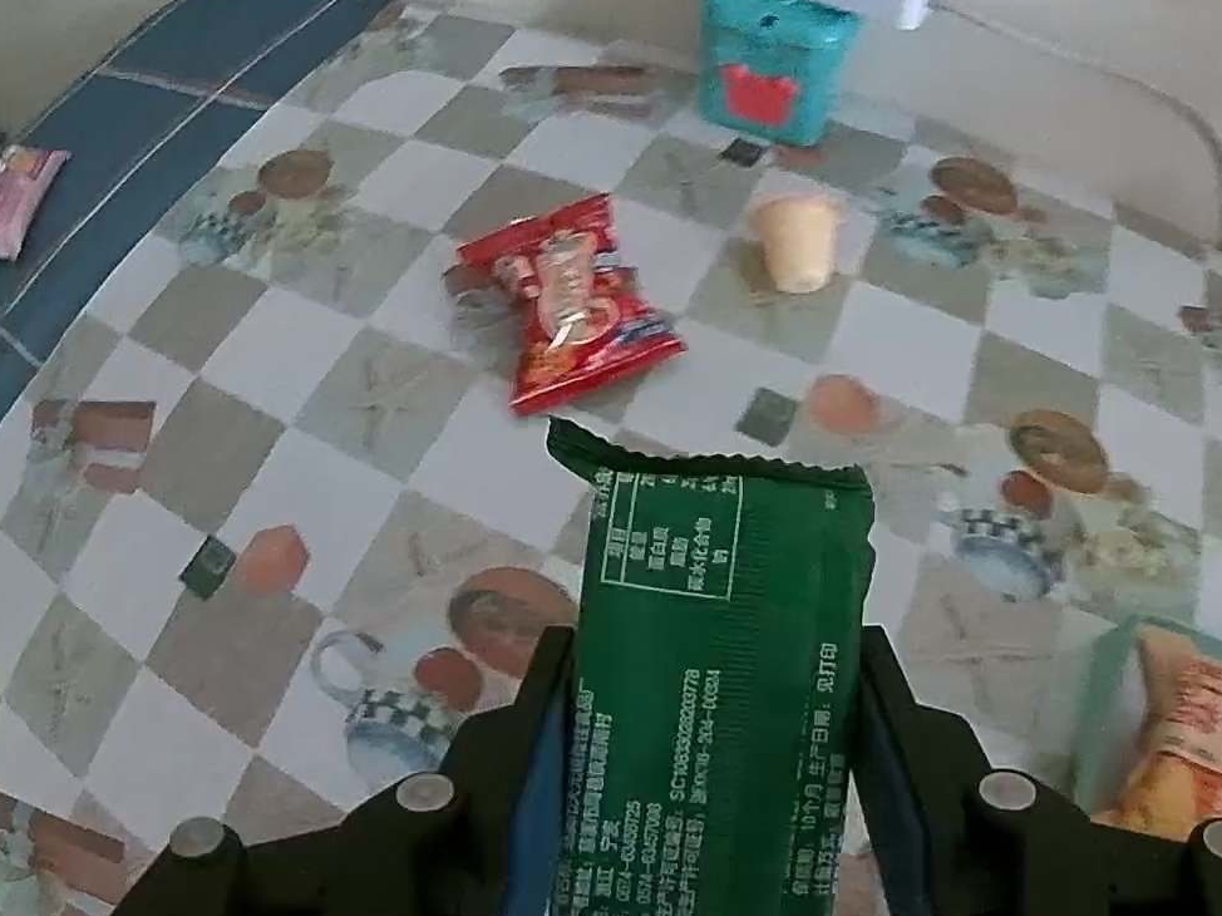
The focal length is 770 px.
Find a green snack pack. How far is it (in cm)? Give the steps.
Position in the image: (725, 571)
Opposite edges: (576, 682), (854, 695)
Span in pixels = sqrt((854 - 576)^2 + (695 - 682)^2) = 278 px
Real span ≈ 3.7 cm
Distance = focal length * real span / span in pixels = 770 * 3.7 / 278 = 10.2 cm
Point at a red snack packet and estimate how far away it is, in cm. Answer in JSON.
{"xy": [586, 333], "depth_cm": 30.7}
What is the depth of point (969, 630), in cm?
28.1
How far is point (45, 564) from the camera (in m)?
0.254
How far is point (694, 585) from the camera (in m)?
0.103
